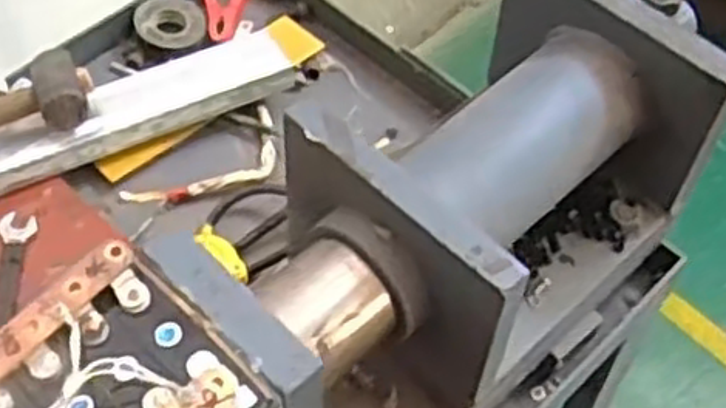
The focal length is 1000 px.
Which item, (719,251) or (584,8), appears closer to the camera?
(584,8)

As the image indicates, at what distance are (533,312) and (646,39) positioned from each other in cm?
22.2

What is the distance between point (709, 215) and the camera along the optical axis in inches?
70.44

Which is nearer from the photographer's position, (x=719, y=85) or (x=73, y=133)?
(x=719, y=85)

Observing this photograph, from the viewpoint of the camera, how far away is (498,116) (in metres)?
0.73

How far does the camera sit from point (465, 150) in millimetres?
706

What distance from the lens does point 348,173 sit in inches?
26.13

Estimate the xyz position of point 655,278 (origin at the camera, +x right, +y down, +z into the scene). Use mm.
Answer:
(261, 67, 908)

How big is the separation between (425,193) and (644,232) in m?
0.25

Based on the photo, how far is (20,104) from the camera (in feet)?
3.15

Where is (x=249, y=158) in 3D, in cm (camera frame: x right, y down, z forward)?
(-11.6, -4.7, 102.0)

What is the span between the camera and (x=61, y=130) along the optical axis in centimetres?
94.4

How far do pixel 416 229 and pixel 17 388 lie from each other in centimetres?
26.3

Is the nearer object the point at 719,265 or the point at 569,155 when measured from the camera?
the point at 569,155

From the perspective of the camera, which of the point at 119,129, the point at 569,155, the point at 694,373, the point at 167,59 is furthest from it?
the point at 694,373

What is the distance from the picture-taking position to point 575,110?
0.74 metres

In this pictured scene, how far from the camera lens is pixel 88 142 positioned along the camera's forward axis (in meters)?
0.95

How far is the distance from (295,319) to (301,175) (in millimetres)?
121

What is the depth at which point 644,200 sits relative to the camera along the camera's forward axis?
83.3cm

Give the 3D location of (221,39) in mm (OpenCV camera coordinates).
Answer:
(-152, -177, 1074)

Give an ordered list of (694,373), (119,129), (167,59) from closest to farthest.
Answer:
(119,129) < (167,59) < (694,373)

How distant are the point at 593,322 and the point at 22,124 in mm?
565

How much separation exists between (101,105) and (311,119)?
1.309 feet
